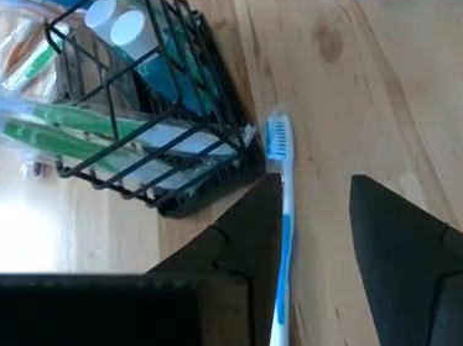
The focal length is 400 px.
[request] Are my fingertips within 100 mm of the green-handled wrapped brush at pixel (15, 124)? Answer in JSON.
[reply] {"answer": false}
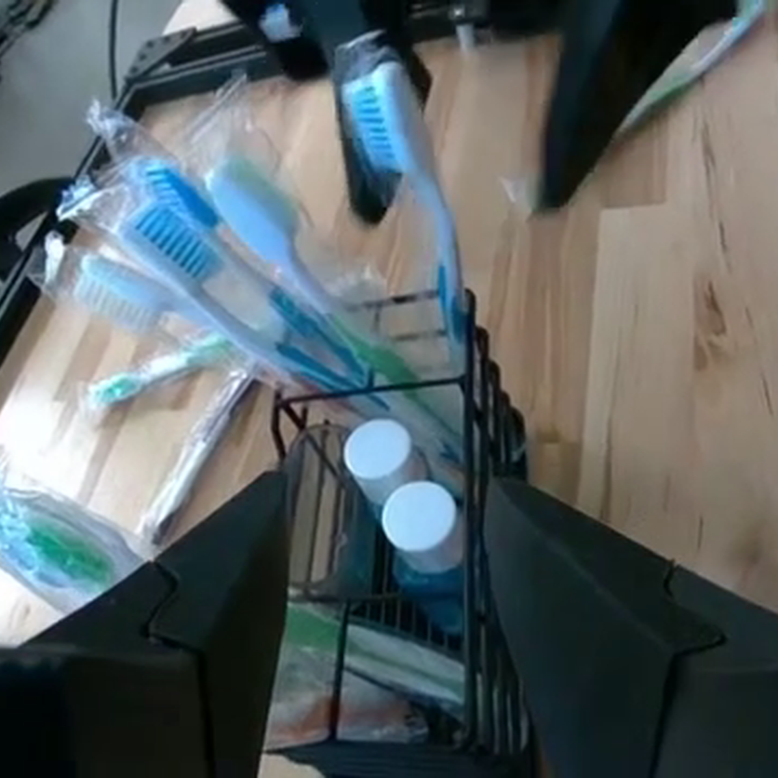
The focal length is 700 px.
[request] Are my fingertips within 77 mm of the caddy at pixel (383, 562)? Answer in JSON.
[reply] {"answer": false}
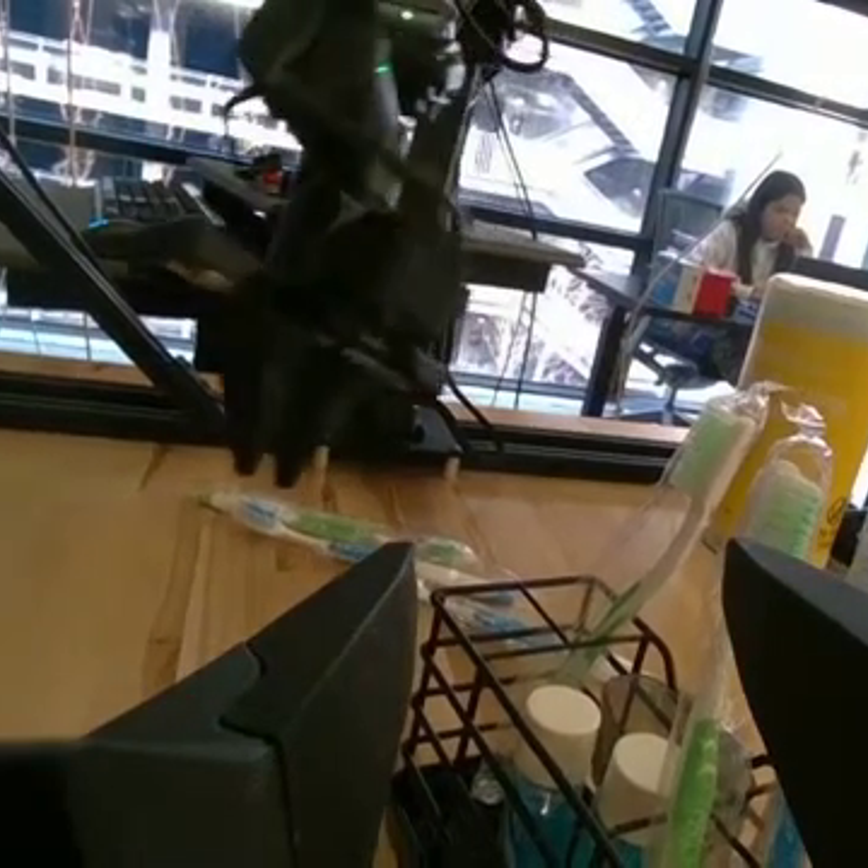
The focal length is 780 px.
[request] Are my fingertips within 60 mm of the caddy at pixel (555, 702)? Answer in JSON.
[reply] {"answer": false}
